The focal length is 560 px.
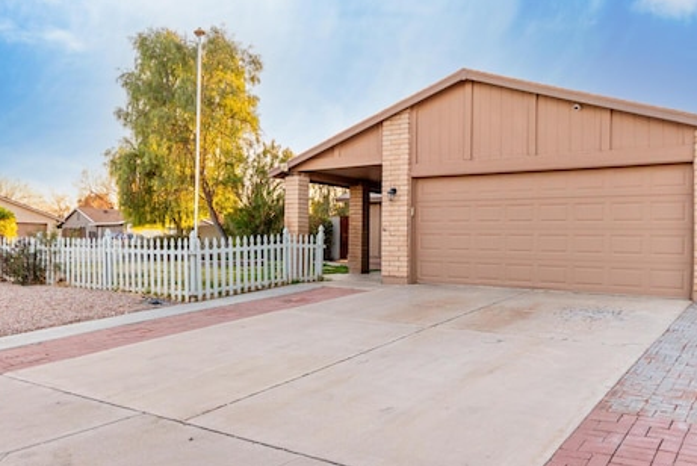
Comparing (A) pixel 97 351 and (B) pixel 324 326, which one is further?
(B) pixel 324 326

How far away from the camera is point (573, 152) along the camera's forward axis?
10.4 meters

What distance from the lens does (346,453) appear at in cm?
347

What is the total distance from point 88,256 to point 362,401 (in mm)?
9486

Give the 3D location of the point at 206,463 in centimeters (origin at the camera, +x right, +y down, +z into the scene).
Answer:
(-86, 140, 336)

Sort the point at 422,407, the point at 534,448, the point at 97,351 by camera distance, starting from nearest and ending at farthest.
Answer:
the point at 534,448 < the point at 422,407 < the point at 97,351

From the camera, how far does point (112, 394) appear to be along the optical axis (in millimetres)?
4835

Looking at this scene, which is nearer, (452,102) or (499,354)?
(499,354)

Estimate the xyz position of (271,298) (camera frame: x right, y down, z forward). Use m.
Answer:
(-1.46, 1.25, 10.57)

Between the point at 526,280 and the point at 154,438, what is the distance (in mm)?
8609

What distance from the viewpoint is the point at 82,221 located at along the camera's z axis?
48509 mm

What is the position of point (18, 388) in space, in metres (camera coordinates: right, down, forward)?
(-3.01, 1.42, 5.12)

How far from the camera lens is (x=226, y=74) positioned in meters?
25.1

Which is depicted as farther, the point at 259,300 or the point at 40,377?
the point at 259,300

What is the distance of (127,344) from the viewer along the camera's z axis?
22.6ft

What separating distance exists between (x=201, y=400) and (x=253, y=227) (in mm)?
14004

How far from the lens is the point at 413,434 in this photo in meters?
3.75

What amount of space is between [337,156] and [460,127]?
3118 millimetres

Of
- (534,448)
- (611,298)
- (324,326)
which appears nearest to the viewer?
(534,448)

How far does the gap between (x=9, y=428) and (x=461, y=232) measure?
9181 mm

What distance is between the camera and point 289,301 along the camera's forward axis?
10132 mm

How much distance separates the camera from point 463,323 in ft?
25.1

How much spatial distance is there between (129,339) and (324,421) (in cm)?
405
